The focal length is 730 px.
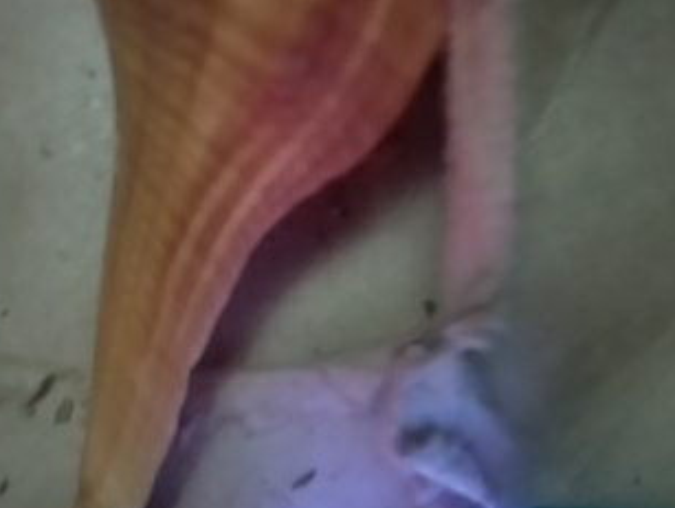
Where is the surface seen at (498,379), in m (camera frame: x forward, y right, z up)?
(0.059, 0.013, -0.010)

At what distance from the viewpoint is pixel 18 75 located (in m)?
0.064

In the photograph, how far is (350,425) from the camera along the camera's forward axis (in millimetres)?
63

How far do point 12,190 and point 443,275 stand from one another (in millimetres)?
38

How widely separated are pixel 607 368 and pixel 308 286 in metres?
0.027

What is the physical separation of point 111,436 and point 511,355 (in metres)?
0.033

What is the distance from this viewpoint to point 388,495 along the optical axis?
0.062 metres

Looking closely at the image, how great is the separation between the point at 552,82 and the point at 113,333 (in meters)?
0.041

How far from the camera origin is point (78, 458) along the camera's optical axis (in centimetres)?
6.1

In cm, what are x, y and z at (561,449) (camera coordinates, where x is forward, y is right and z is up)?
(6.1, 2.0, -1.7)

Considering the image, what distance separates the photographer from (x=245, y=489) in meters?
0.062

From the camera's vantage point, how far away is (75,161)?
6.4cm

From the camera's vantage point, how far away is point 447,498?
0.060m

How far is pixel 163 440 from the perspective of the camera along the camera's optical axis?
5.8 cm

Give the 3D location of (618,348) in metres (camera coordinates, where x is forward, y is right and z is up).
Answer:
(0.061, 0.024, -0.008)

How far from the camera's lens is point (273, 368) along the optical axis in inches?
2.47

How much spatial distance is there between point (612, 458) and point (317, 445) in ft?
0.086
